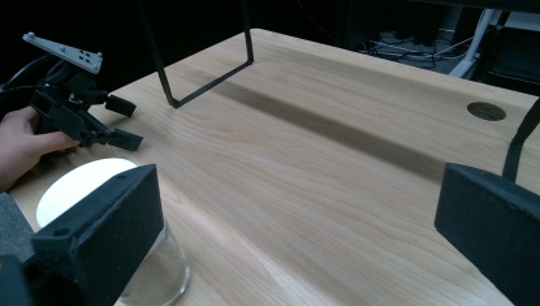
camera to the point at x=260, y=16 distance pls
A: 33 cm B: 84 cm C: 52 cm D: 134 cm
D: 134 cm
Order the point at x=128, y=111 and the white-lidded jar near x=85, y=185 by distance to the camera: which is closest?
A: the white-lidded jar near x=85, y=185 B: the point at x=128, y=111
A: the white-lidded jar near x=85, y=185
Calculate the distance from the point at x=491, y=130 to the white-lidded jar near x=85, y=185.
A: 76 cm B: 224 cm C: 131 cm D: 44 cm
D: 44 cm
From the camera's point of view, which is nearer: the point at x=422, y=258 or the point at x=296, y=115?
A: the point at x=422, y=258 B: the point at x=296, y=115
A: the point at x=422, y=258
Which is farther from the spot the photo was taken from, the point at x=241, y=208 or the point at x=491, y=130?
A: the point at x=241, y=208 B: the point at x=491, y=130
B: the point at x=491, y=130
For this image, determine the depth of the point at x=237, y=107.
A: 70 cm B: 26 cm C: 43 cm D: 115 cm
C: 43 cm
